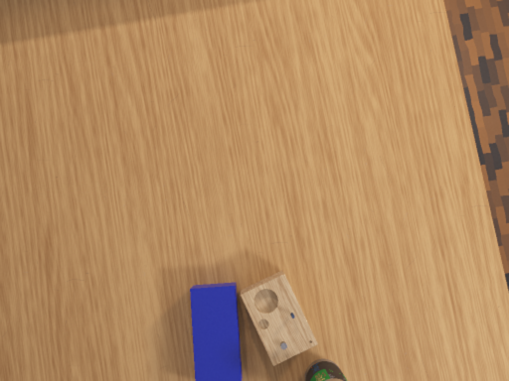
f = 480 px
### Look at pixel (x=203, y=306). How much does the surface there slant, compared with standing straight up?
90°

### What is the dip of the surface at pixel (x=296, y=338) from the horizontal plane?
0°

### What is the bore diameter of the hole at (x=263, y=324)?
1.6 cm

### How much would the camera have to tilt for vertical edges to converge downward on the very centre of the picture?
5°

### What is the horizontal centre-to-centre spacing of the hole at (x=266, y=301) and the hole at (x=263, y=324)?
3.5 cm

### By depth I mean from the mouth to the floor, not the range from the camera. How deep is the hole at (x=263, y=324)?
0.6 cm

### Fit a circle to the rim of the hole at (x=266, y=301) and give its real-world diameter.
3.8 cm

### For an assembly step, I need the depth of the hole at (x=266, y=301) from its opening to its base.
1.1 cm

